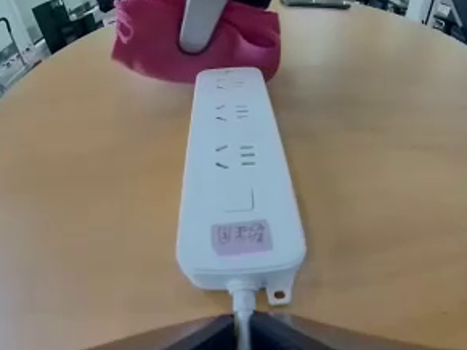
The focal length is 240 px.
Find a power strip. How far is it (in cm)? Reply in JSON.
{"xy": [241, 169], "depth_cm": 13.3}
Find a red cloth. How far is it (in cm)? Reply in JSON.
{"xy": [154, 42], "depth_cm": 17.3}
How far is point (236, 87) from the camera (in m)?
0.168
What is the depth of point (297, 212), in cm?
12.2
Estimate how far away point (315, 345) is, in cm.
7.3
